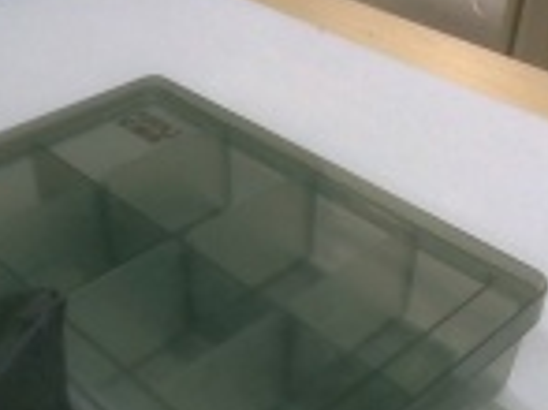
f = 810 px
[request] The surface at (x=214, y=61) or the surface at (x=322, y=240): which one is nearer the camera?
[reply] The surface at (x=322, y=240).
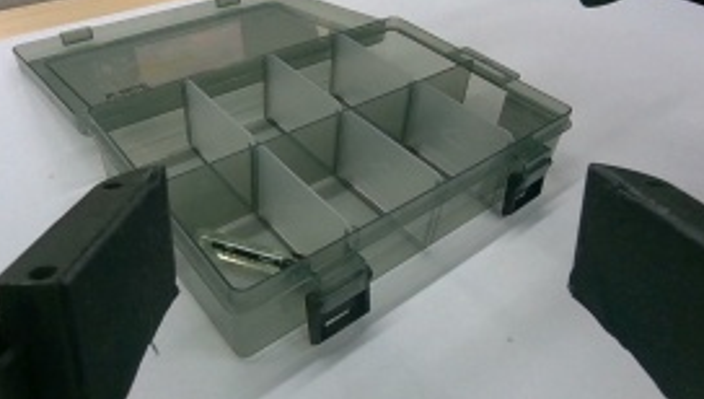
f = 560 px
[request] The surface at (x=84, y=24) or the surface at (x=449, y=60): which one is nearer the camera?
[reply] The surface at (x=449, y=60).
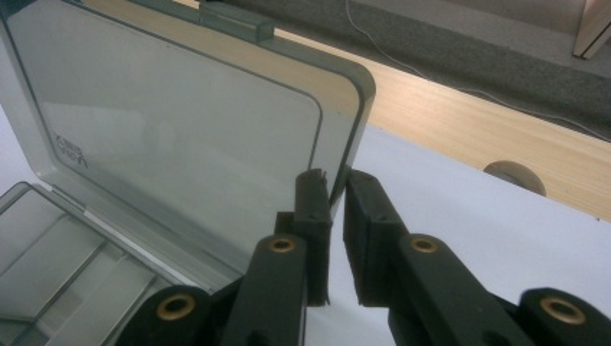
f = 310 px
[request] The surface at (x=373, y=23) or the surface at (x=580, y=134): which one is nearer the camera?
[reply] The surface at (x=580, y=134).
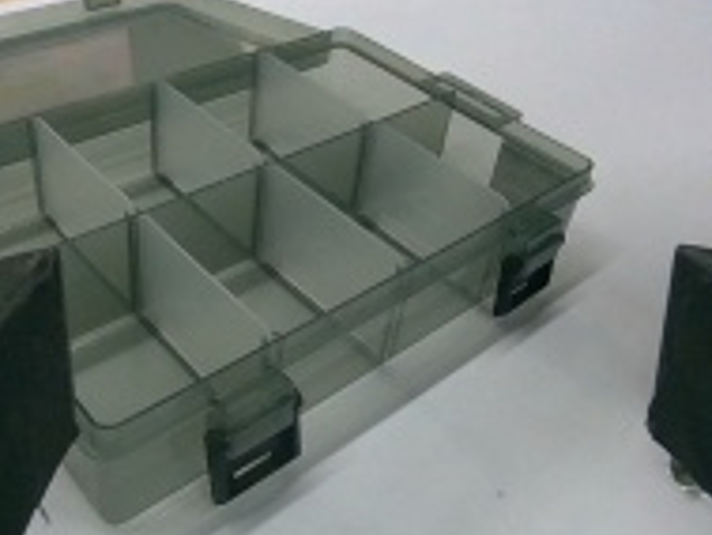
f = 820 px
[request] The surface at (x=597, y=521) or the surface at (x=506, y=303): which one is nearer the camera?
[reply] The surface at (x=597, y=521).
